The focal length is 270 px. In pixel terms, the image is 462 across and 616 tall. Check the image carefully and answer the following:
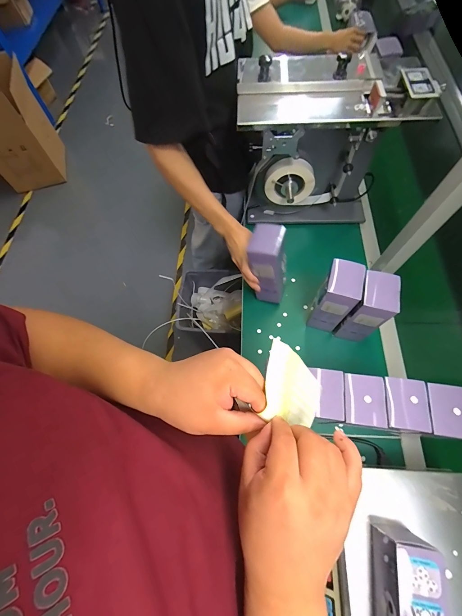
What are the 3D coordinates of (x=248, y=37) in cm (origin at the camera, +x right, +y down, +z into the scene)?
(4.2, -66.2, 67.0)

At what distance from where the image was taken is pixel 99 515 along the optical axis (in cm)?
19.1

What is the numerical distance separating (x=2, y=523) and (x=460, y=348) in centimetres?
83.4

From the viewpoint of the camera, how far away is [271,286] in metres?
0.645

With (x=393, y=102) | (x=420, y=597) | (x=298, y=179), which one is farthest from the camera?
(x=298, y=179)

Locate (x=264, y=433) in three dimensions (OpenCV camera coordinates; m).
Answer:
(0.033, 0.122, 0.266)

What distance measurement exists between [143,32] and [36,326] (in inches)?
18.97

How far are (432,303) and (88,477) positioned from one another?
796 mm

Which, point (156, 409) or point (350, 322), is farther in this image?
point (350, 322)

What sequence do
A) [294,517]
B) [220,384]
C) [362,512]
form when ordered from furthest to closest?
1. [362,512]
2. [220,384]
3. [294,517]

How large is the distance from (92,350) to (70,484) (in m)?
0.158

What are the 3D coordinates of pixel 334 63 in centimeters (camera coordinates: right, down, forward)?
(23.8, -56.0, 62.8)

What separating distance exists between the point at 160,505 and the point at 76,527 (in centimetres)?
7.1

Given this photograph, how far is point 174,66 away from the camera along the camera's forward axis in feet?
1.668

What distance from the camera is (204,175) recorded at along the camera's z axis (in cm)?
72.6

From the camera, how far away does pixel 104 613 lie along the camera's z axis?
0.541 ft

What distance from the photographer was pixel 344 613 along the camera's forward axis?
419mm

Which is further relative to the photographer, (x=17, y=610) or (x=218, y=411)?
(x=218, y=411)

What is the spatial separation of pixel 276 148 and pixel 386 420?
57.8cm

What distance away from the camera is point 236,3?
601 mm

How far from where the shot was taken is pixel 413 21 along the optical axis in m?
1.224

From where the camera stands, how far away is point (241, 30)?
643 mm
